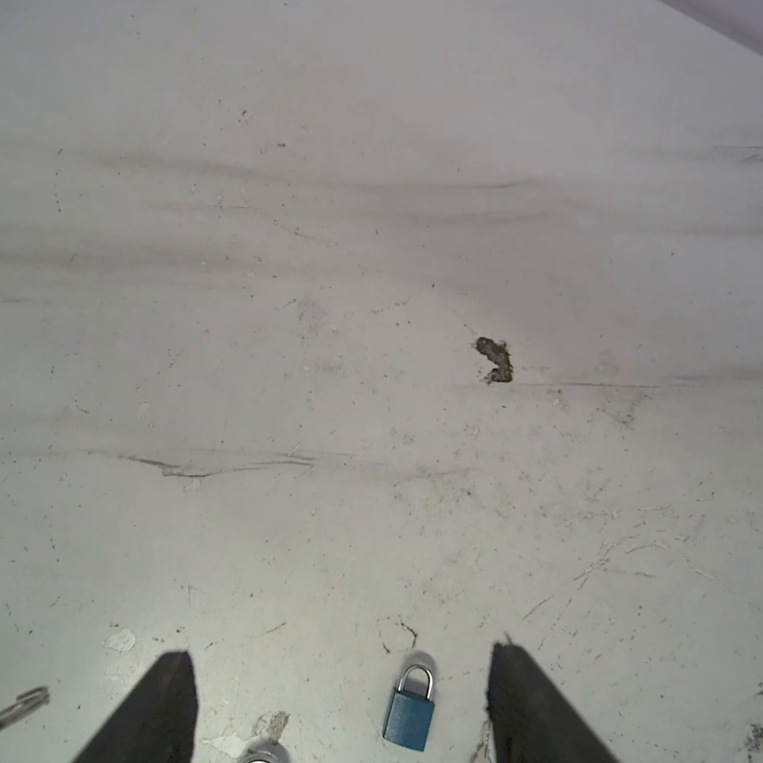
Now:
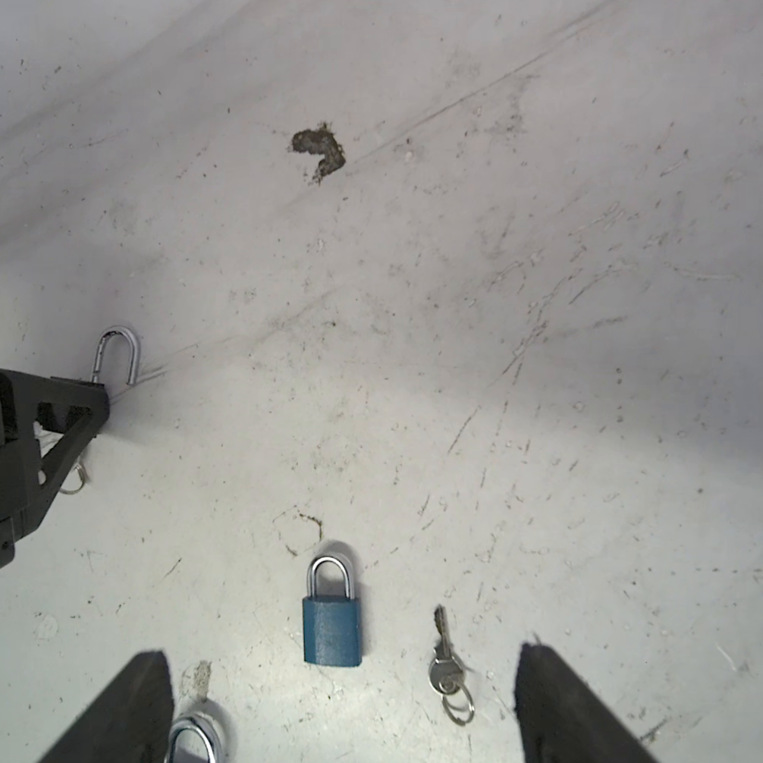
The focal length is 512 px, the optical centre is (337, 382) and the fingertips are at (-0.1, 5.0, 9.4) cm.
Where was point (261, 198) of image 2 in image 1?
[439, 369]
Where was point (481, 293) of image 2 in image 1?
[576, 520]
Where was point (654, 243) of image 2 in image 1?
[681, 539]
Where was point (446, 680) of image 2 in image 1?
out of view
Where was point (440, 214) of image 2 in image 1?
[565, 453]
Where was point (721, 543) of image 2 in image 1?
[663, 731]
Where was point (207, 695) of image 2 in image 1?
[278, 740]
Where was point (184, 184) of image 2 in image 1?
[377, 321]
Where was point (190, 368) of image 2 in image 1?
[339, 472]
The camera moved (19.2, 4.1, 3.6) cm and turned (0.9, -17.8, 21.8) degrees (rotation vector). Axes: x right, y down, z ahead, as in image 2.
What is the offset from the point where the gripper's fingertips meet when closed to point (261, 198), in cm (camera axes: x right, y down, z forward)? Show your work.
Match in image 1: (439, 369)
Lens distortion: small
With the camera's turn undone = (439, 369) rotated by (-0.9, 17.8, -21.8) degrees = (604, 302)
Disparity in x = 604 - 261 = 343 px
Pixels from centre = 604 - 337 = 267 px
Depth = (focal length * move right - pixels from centre * move ahead) / disparity = (512 * 19.2 - 267 * 3.6) / 343 = (9830.4 - 961.2) / 343 = 8869.2 / 343 = 25.9 cm
Right of the camera ~ -3.9 cm
Down from the camera ~ -8.7 cm
From the fingertips = (right, down, depth) - fingertips = (-3.9, -8.7, 25.9) - (-0.1, 5.0, 9.4) = (-3.8, -13.7, 16.5) cm
Between the fingers? no
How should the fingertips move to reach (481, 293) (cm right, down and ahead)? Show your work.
Match in image 1: (576, 520)
Lens distortion: small
With the camera's turn undone = (576, 520) rotated by (-0.9, 17.8, -21.8) degrees = (859, 405)
Disparity in x = 859 - 481 = 378 px
Pixels from centre = 859 - 337 = 522 px
Depth = (focal length * move right - pixels from centre * move ahead) / disparity = (512 * 19.2 - 522 * 3.6) / 378 = (9830.4 - 1879.2) / 378 = 7951.2 / 378 = 21.0 cm
Right of the camera ~ 5.9 cm
Down from the camera ~ -3.4 cm
From the fingertips = (right, down, depth) - fingertips = (5.9, -3.4, 21.0) - (-0.1, 5.0, 9.4) = (6.0, -8.4, 11.6) cm
Between the fingers? no
